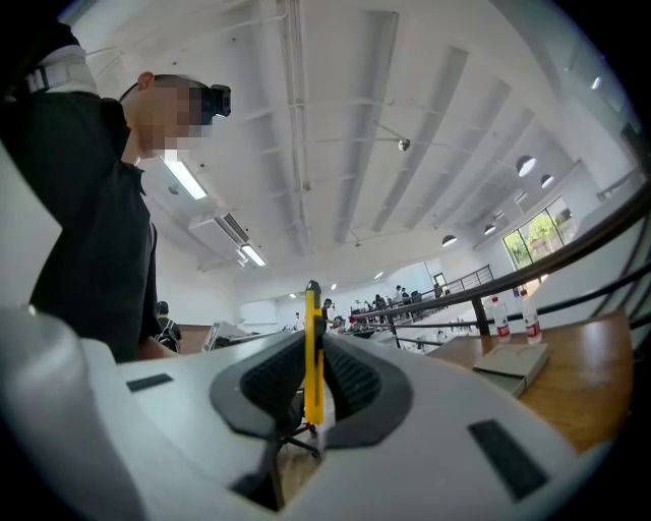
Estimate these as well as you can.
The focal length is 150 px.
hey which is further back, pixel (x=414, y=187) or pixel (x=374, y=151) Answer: pixel (x=414, y=187)
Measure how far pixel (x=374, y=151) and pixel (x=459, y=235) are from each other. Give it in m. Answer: 6.04 meters
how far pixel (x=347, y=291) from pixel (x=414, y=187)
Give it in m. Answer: 4.27 meters
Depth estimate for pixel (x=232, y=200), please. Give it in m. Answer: 2.57 meters
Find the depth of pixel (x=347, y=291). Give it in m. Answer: 5.92 meters
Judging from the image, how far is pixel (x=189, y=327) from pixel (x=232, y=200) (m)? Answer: 2.82 meters
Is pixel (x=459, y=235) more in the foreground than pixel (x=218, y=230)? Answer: no
